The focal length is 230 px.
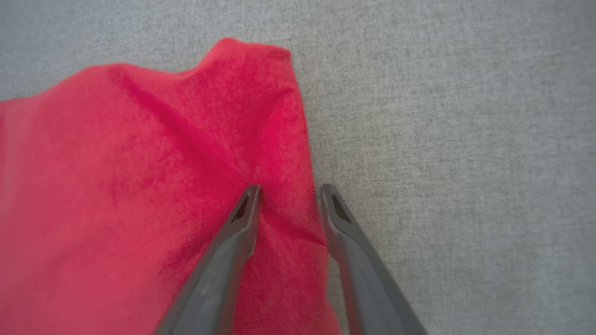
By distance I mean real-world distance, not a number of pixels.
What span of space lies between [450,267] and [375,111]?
7.0 cm

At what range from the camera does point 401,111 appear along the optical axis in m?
0.097

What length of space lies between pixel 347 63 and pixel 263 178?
6.4 centimetres

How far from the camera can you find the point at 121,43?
12.7cm

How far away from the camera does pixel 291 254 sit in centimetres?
10.0

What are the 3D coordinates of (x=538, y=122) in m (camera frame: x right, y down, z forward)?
(0.097, -0.017, 0.088)

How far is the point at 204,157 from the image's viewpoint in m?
0.104

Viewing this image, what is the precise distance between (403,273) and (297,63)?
0.102 metres

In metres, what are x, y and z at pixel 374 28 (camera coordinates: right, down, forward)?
(0.035, -0.062, 0.103)

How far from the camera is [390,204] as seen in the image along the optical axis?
3.74 inches

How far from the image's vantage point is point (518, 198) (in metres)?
0.087

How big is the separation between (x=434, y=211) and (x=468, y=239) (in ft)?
0.056

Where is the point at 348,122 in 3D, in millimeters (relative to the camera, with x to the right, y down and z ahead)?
(22, -19, 100)

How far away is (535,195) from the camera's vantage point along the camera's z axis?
0.087 metres

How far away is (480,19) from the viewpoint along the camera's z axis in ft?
0.316

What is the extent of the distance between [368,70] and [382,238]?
7.3cm

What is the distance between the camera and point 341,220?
0.080 m

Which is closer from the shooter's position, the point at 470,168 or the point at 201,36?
the point at 470,168

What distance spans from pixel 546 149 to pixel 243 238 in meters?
0.122

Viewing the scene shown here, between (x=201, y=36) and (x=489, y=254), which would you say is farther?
(x=201, y=36)
